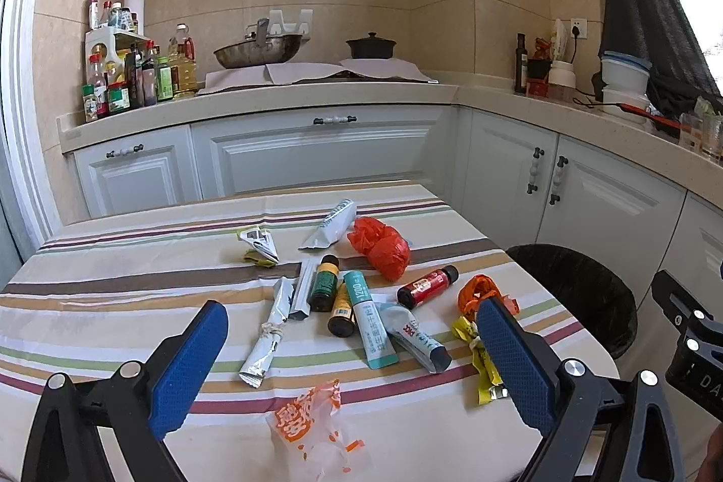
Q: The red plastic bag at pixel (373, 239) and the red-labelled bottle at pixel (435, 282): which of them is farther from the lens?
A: the red plastic bag
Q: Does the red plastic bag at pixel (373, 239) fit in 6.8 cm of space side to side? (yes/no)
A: yes
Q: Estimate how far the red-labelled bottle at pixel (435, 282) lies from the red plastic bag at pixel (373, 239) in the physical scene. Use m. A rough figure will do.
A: 0.09 m
